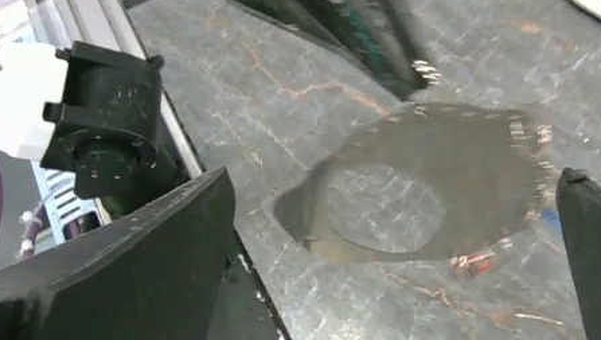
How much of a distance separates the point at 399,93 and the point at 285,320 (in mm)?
305

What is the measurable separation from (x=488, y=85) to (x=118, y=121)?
31.2cm

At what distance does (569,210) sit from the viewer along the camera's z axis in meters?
0.131

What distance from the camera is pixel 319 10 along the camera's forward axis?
0.190 meters

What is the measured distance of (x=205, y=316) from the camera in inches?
5.36

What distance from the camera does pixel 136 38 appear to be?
2.054 feet

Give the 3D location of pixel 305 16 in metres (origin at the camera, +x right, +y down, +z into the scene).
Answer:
(0.002, -0.052, 0.195)

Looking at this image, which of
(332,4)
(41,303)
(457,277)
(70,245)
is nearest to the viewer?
(41,303)

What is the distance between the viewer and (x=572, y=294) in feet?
1.353

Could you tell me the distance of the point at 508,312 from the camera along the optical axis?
0.418m

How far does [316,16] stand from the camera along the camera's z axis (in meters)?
0.193

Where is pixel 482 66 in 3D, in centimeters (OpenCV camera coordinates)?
(17.1, -9.7, 52.4)

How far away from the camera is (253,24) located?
0.604m

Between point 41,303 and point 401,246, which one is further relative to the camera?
point 401,246

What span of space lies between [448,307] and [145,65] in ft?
0.922

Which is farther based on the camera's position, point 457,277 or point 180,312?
point 457,277

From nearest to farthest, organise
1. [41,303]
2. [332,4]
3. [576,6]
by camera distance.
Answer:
1. [41,303]
2. [332,4]
3. [576,6]

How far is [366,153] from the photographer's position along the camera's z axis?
0.504 meters

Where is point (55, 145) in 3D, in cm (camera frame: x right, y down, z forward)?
(-15.2, -1.7, 39.9)

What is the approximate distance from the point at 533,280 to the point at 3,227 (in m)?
0.435

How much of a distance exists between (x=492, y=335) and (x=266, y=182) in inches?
8.72

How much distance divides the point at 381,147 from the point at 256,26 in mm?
198

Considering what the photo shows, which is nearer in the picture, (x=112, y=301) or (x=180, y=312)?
(x=112, y=301)
